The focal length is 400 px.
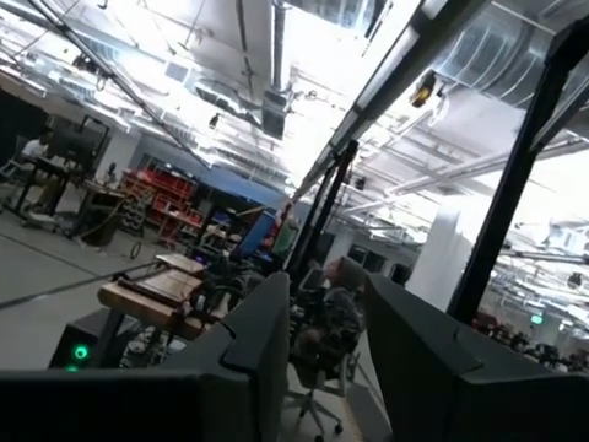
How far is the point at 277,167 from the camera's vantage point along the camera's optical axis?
5478 mm

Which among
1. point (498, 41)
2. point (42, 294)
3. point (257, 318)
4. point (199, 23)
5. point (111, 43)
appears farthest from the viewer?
point (111, 43)

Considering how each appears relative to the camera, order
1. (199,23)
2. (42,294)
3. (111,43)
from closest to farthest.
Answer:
(42,294) → (199,23) → (111,43)

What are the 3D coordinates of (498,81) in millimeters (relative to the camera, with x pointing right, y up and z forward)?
(1219, 831, 2351)

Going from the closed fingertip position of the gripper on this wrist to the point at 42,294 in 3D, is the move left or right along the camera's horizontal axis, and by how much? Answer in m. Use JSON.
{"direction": "left", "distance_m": 2.284}

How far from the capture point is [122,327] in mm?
1923

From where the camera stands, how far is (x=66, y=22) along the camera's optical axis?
4912 mm

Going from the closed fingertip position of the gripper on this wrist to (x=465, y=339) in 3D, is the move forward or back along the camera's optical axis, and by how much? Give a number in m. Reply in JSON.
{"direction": "back", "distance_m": 0.042}

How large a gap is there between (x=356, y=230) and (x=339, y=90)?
2.014 metres

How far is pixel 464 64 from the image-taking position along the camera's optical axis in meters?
2.319

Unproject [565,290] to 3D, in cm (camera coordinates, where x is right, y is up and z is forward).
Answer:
(333.6, -85.5, 482.4)

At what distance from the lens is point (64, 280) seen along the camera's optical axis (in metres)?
4.083

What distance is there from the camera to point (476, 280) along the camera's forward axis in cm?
69.2

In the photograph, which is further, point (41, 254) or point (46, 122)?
point (46, 122)

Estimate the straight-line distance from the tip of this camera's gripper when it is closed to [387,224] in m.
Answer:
5.409

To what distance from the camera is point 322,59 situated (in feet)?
12.195

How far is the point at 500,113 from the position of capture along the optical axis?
3.361 meters

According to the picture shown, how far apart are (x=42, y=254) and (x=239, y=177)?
257.1 centimetres

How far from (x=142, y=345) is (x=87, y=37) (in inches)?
167.74

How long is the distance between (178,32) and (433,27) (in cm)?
375.5

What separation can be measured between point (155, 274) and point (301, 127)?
11.677ft

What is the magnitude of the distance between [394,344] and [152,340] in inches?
108.16

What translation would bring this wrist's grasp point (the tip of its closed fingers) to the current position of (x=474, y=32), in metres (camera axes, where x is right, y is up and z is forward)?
(0.985, 1.063, 2.075)

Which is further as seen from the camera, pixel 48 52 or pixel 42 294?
pixel 48 52

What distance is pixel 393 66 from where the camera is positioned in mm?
2056

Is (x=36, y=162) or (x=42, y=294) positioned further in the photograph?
(x=36, y=162)

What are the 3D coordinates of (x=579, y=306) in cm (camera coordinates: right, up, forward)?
(346.1, -103.5, 473.9)
